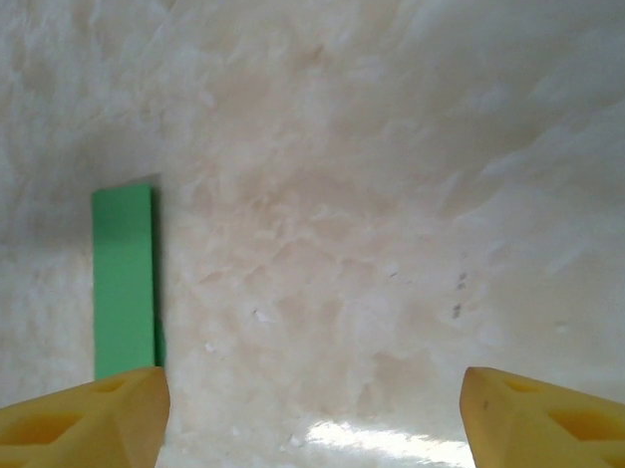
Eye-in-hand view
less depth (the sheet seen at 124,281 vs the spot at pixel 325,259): spot at pixel 325,259
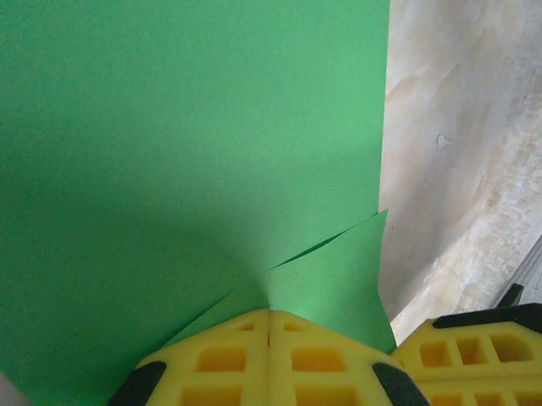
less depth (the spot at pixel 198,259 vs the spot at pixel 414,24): spot at pixel 198,259
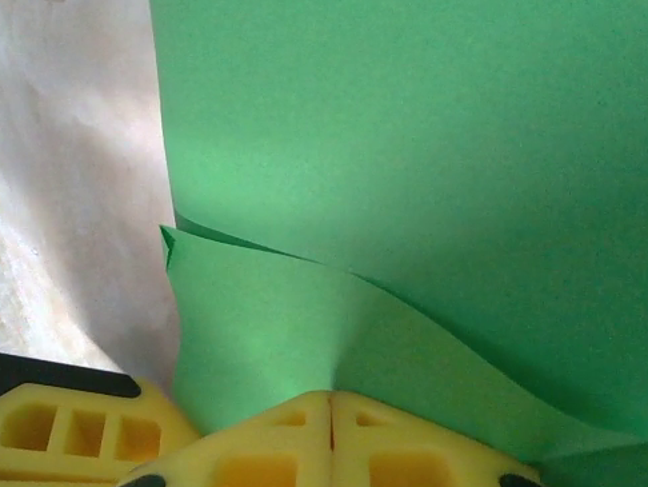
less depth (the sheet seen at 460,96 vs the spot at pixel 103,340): sheet seen at 460,96
